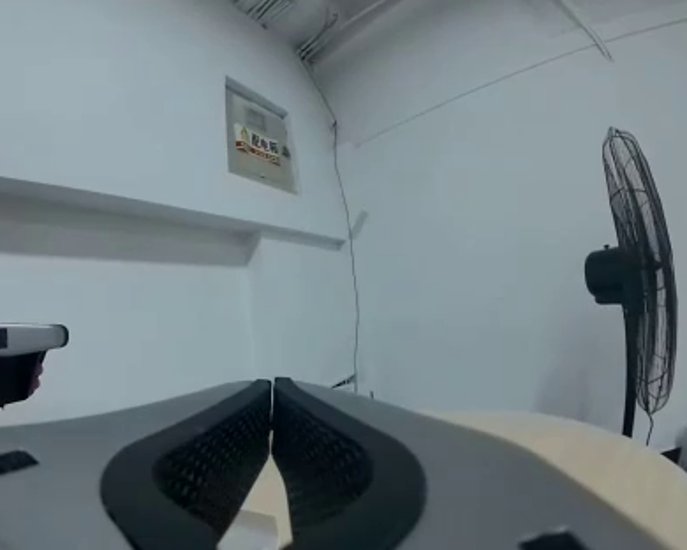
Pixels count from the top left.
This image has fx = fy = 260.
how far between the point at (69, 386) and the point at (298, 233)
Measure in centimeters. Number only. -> 110.9
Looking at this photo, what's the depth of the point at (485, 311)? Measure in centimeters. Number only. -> 135.0
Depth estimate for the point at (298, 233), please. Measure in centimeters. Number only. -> 129.0
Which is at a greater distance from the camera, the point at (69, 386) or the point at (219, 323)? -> point at (219, 323)
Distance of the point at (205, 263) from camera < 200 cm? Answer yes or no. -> Yes.
